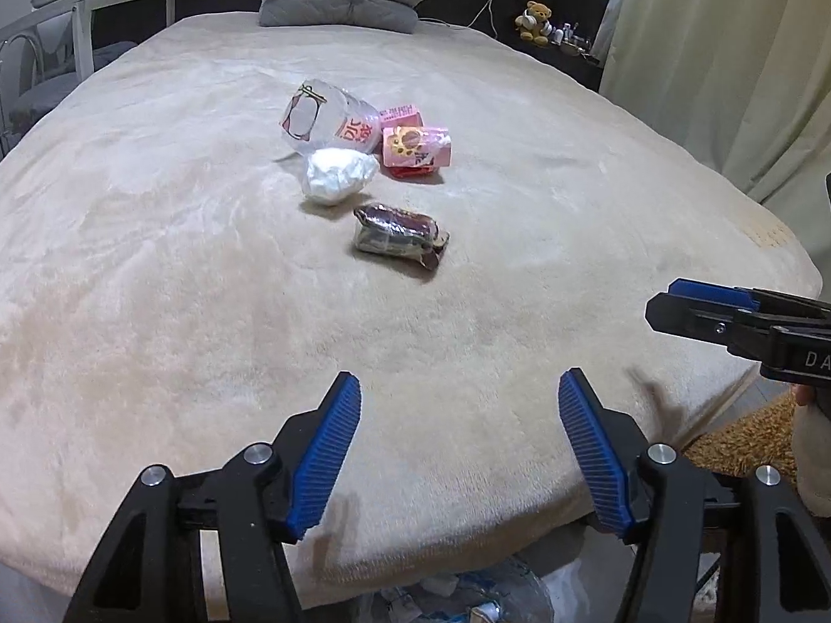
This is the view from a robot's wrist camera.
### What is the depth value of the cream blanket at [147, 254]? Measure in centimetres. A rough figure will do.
18

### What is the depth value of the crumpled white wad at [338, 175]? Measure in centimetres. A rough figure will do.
26

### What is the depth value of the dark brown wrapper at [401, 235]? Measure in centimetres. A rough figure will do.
23

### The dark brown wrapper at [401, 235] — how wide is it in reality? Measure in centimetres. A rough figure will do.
3

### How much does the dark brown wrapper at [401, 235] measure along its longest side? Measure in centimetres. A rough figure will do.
6

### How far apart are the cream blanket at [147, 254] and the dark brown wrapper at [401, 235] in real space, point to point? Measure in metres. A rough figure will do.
0.17

